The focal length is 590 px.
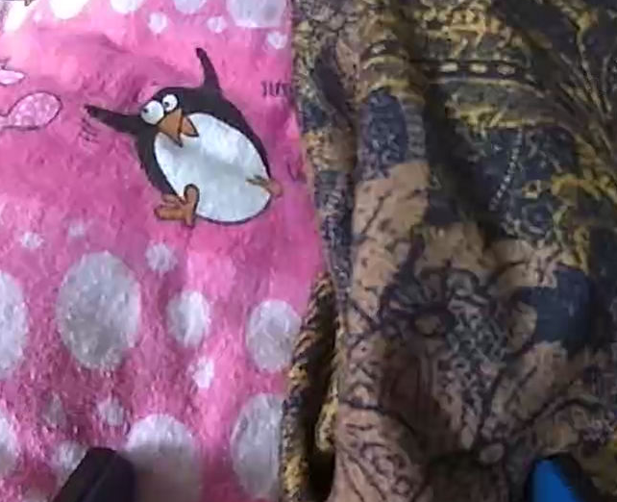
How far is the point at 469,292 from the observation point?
0.321 feet

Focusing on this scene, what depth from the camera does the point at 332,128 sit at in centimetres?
14.0

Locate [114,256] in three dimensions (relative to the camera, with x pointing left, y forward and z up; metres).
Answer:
(0.043, 0.126, -0.001)

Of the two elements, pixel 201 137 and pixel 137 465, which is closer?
pixel 137 465

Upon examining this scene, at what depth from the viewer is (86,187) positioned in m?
0.13

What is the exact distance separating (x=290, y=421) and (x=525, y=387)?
0.05 metres

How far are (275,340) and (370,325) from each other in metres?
0.04

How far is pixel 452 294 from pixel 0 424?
0.09 metres

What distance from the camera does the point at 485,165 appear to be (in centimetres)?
11.3

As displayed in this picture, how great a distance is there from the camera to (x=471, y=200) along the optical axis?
106 millimetres

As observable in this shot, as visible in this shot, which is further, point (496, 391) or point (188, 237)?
point (188, 237)

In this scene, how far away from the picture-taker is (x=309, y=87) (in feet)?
0.47

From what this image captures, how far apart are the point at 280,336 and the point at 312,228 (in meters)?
0.03

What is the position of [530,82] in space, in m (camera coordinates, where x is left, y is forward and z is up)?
(-0.047, 0.117, 0.037)

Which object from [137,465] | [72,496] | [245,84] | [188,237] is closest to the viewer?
[72,496]

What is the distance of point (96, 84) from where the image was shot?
0.488 ft

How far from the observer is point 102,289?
12.1 cm

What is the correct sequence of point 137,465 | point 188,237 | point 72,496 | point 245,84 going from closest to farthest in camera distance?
1. point 72,496
2. point 137,465
3. point 188,237
4. point 245,84

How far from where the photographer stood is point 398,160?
10.4cm

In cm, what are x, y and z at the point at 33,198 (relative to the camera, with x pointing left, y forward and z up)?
(6.4, 12.6, 1.3)

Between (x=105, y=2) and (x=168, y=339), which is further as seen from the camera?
(x=105, y=2)

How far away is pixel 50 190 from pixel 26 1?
92 mm

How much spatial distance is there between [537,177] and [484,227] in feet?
0.06
